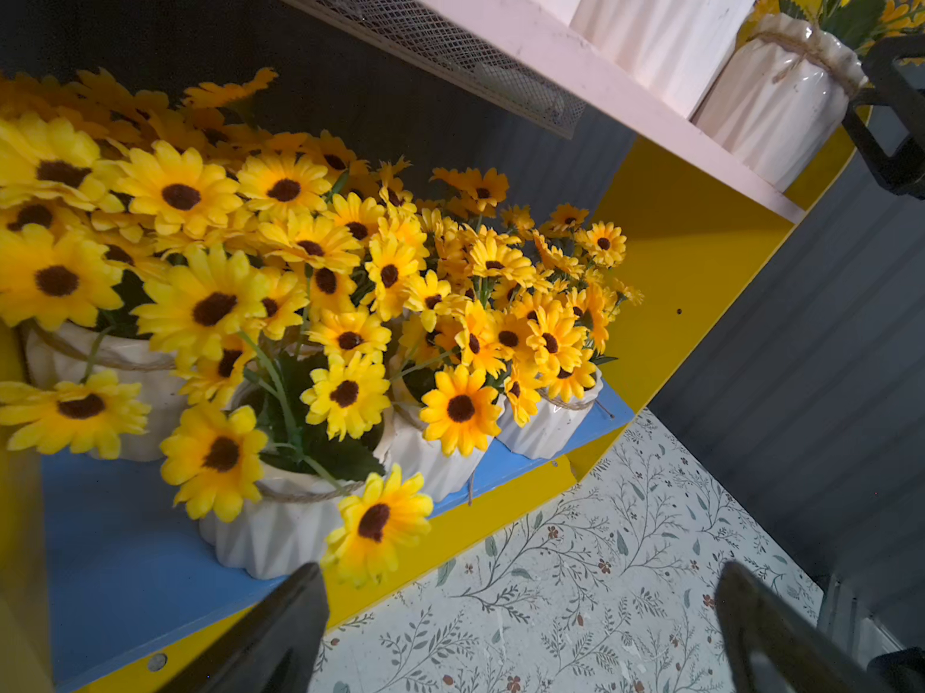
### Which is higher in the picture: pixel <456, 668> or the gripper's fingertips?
the gripper's fingertips

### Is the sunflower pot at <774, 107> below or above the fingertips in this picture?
above

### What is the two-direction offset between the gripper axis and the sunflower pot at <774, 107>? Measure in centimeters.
right by 17.4, up by 10.6

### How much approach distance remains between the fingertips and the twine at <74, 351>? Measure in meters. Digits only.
0.098

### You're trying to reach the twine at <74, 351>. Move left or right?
left

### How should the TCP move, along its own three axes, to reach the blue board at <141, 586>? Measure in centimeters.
left by 17.9, down by 8.8, forward by 6.0

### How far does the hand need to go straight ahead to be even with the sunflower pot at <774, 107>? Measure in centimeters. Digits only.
25.1

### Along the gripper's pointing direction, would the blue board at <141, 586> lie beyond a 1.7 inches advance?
yes

